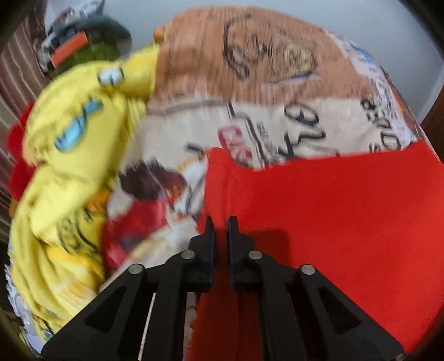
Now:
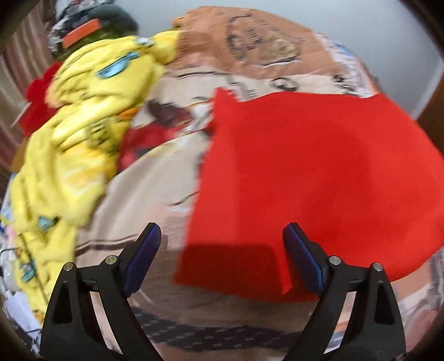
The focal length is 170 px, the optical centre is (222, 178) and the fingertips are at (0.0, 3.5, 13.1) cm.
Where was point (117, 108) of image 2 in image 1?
[83, 199]
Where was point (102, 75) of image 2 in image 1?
[60, 145]
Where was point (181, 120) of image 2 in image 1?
[170, 190]
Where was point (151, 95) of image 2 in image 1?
[128, 156]
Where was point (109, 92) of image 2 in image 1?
[70, 173]
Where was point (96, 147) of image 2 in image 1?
[74, 254]
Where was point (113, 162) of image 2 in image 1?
[98, 266]
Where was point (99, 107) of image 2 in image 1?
[64, 198]
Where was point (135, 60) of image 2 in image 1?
[95, 119]
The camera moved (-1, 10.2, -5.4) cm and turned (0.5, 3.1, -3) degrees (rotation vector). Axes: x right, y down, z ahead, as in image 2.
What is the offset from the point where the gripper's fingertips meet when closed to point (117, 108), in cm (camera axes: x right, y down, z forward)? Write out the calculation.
Same point in image 1: (83, 199)
Lens distortion: too large to triangulate
Estimated depth ≈ 17.3 cm
Right of the camera ≈ -13.3 cm
Down from the camera ≈ -8.9 cm
From the fingertips = (right, down, depth) − fingertips = (-13.3, -8.9, 17.3) − (0.0, 3.5, 13.1) = (-13.3, -12.4, 4.2) cm
Would closing now pinch that exact spot? no
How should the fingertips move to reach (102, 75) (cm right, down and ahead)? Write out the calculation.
Same point in image 1: (60, 145)
Lens distortion: too large to triangulate
Estimated depth ≈ 16.3 cm
Right of the camera ≈ -17.1 cm
Down from the camera ≈ -14.7 cm
From the fingertips = (right, down, depth) − fingertips = (-17.1, -14.7, 16.3) − (0.0, 3.5, 13.1) = (-17.1, -18.2, 3.2) cm
Would closing now pinch that exact spot? no
